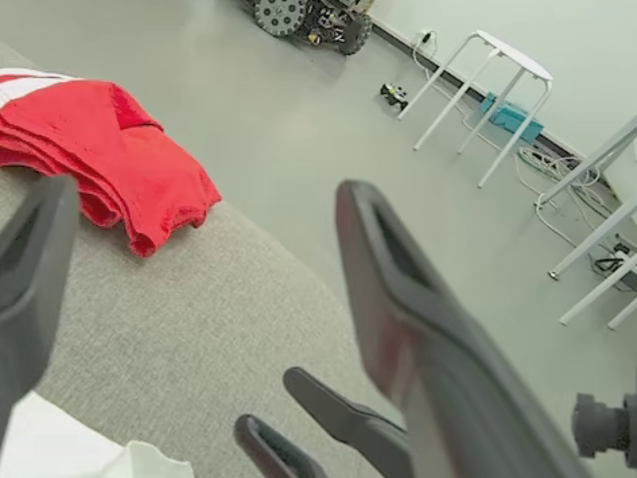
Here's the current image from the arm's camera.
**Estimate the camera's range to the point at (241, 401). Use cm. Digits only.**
38.0

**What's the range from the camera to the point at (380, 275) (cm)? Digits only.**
9.0

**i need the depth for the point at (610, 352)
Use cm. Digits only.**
223.5

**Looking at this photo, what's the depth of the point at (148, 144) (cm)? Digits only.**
47.6

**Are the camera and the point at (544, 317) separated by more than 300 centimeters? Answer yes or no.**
no

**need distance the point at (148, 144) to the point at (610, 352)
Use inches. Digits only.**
81.0

